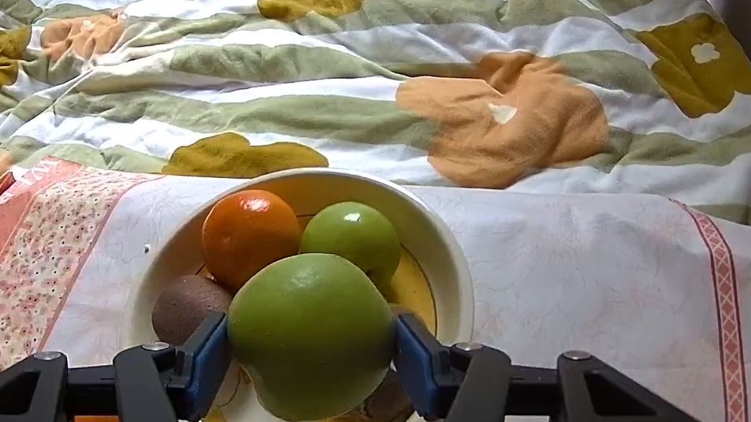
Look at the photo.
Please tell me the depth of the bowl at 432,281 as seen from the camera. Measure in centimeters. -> The camera is 27.8cm from the bowl at 432,281.
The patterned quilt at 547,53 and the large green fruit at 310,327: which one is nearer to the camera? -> The large green fruit, by the look of it.
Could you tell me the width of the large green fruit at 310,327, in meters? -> Just about 0.040m.
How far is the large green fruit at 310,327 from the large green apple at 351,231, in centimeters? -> Close to 14.6cm.
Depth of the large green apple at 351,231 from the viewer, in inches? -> Roughly 10.3in.
